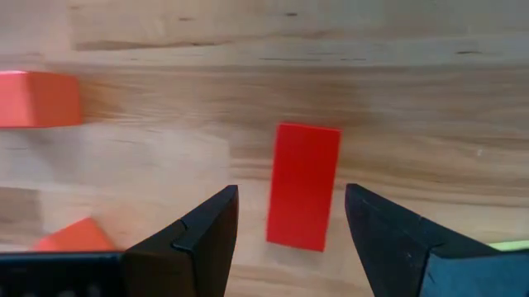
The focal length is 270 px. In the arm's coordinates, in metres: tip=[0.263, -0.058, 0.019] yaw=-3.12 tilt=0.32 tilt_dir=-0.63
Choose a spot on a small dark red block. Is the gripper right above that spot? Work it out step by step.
Small dark red block: at (305, 186)
Spot straight below the gripper: (302, 182)
Gap right in the image ≈ 0.002 m
Gap up in the image ≈ -0.002 m
Image right, in the arm's axes = (cos(yaw), sin(yaw)) = (cos(-3.12), sin(-3.12)) = (-1.000, -0.022)
Image up, in the arm's axes = (-sin(yaw), cos(yaw)) = (0.022, -1.000)
Move = gap right · image right + gap up · image up = 0.002 · (-1.000, -0.022) + (-0.002) · (0.022, -1.000) = (-0.002, 0.002) m
New position = tip + move = (0.263, -0.058) + (-0.002, 0.002) = (0.261, -0.056) m
Length of the move = √((-0.002)² + 0.002²) = 0.003 m
Lined up (within 0.02 m)? 0.003 < 0.02, so yes
